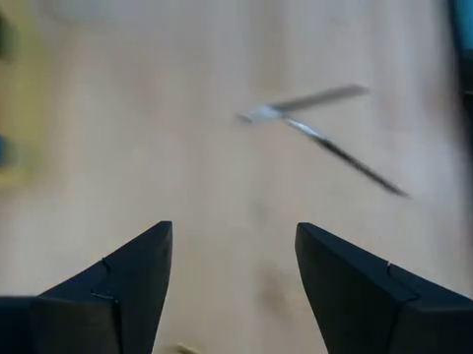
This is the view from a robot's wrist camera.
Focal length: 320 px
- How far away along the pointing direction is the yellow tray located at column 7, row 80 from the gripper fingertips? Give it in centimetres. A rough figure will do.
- 24 centimetres
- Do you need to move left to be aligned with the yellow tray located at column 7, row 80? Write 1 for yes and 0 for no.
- 1
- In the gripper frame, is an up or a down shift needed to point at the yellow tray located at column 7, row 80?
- up
